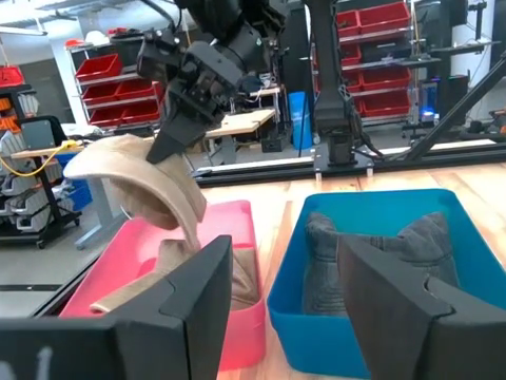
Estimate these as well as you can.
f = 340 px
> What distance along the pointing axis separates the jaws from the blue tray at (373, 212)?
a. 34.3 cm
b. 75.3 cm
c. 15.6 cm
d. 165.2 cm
a
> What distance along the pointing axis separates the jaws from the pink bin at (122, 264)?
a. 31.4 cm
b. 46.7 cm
a
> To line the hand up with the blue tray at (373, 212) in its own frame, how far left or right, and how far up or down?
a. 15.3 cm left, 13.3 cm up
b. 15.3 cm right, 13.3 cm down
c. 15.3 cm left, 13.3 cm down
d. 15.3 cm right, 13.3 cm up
b
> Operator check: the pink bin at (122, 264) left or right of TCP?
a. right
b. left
b
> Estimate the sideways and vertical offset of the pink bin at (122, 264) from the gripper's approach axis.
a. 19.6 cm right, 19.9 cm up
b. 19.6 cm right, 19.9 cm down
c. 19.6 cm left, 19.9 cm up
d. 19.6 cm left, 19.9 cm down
d
